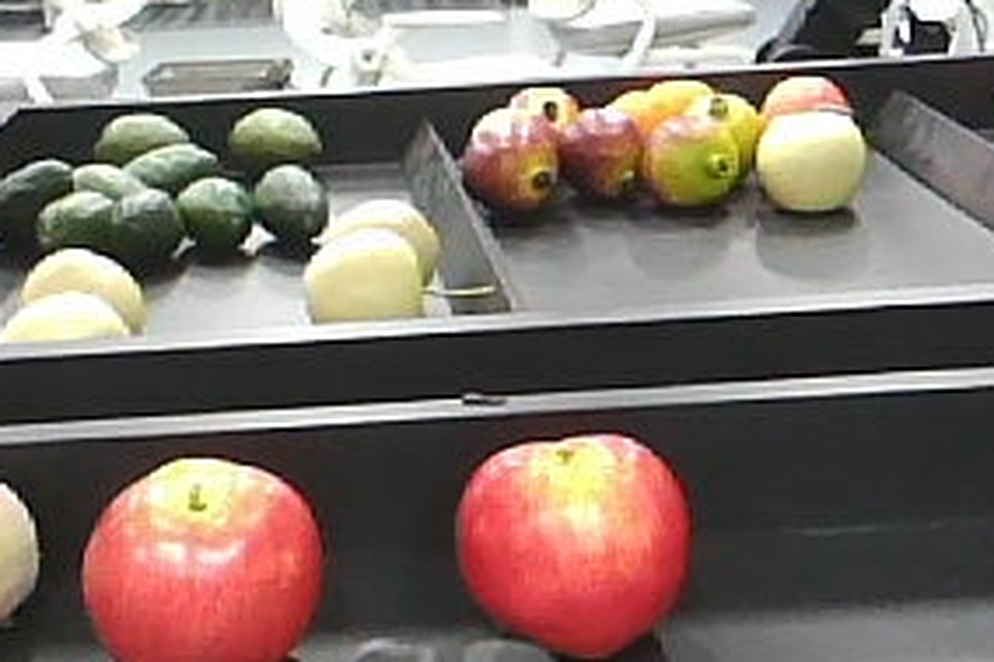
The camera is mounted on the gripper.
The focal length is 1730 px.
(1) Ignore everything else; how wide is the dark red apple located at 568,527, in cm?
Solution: about 9.4 cm
